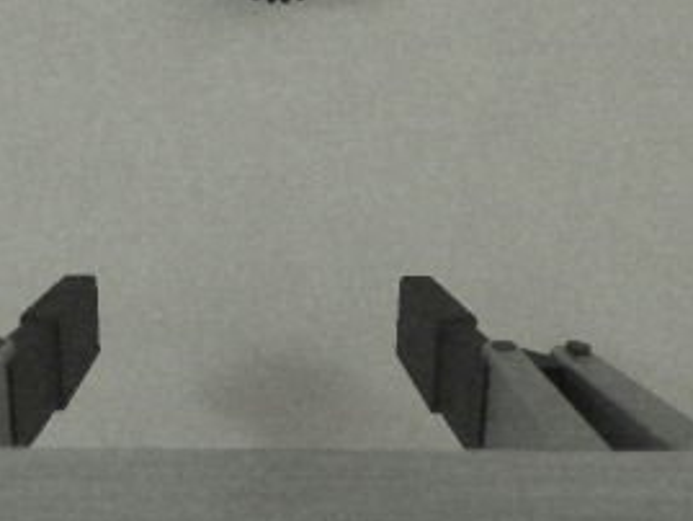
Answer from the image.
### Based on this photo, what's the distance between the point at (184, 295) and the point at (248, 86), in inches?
3.4 inches

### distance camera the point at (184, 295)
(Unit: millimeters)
194 millimeters

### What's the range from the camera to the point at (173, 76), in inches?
8.5 inches

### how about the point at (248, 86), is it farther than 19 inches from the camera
nope

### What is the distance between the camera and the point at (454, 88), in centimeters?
22.7 centimeters

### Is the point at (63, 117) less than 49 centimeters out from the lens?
yep

